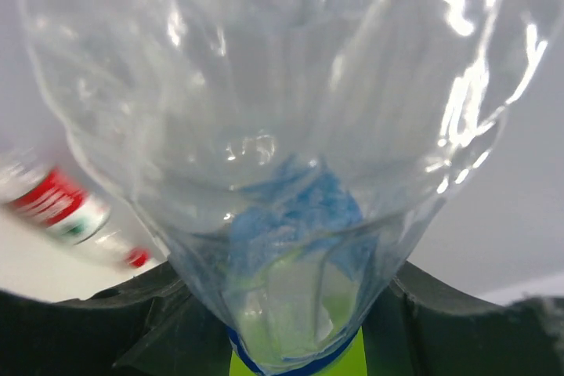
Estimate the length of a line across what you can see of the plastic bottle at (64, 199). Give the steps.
Real size ≈ 6.6 cm
Edge pixels: (45, 230), (76, 183)
Apparent size = √((76 − 45)² + (230 − 183)²) = 56 px
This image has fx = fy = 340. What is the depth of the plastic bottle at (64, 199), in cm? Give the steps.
Distance from the camera = focal length × real size ÷ apparent size = 340 × 6.6 ÷ 56 = 40.1 cm
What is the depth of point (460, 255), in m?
0.724
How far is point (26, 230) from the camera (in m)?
0.409
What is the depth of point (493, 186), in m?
0.560
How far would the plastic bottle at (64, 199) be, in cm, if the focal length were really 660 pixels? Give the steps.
Distance from the camera = focal length × real size ÷ apparent size = 660 × 6.6 ÷ 56 = 77.8 cm
